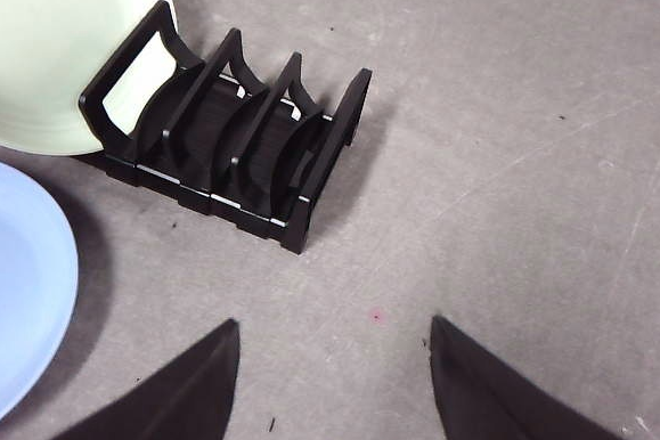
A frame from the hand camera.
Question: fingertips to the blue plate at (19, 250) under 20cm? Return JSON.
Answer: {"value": false}

